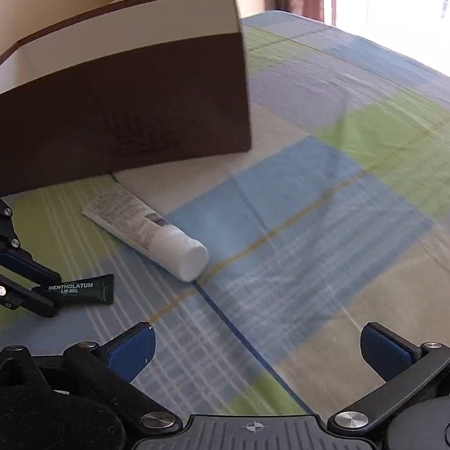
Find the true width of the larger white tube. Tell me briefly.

About 3.1 cm across.

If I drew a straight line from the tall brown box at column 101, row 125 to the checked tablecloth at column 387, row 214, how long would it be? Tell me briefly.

Approximately 25.3 cm.

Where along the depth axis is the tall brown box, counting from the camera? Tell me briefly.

25.3 cm or so.

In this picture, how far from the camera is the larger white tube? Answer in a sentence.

The depth is 22.1 cm.

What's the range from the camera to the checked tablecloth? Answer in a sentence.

The checked tablecloth sits about 24.6 cm away.

